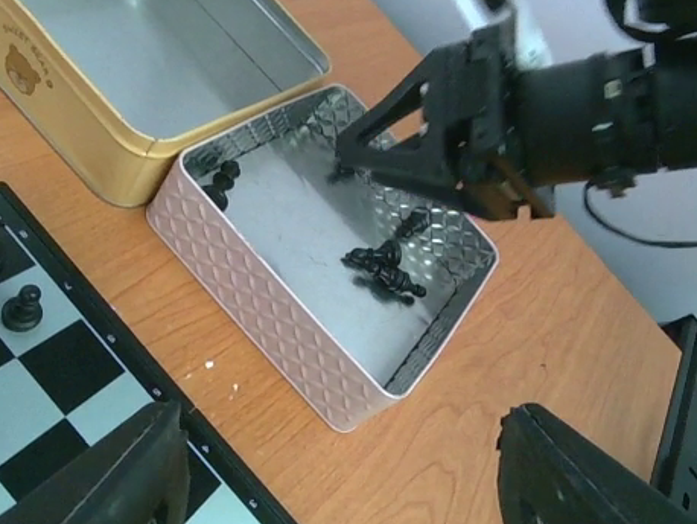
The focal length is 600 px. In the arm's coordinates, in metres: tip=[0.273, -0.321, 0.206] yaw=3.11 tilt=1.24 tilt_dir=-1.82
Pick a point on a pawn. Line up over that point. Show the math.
Pawn: at (22, 311)
Going straight down, the gripper lands: below the image
Error right in the image ≈ -0.054 m
Error up in the image ≈ 0.098 m
Image right, in the arm's axes = (cos(yaw), sin(yaw)) = (cos(3.11), sin(3.11)) = (-1.000, 0.032)
Image up, in the arm's axes = (-sin(yaw), cos(yaw)) = (-0.032, -1.000)
Move = error right * image right + error up * image up = -0.054 * (-1.000, 0.032) + 0.098 * (-0.032, -1.000) = (0.051, -0.100) m
Target = tip + move = (0.273, -0.321) + (0.051, -0.100) = (0.324, -0.421) m
Distance to move = sqrt(0.051^2 + (-0.100)^2) = 0.112 m
Lined up before the move (within 0.02 m)? 0.112 >= 0.02, so no
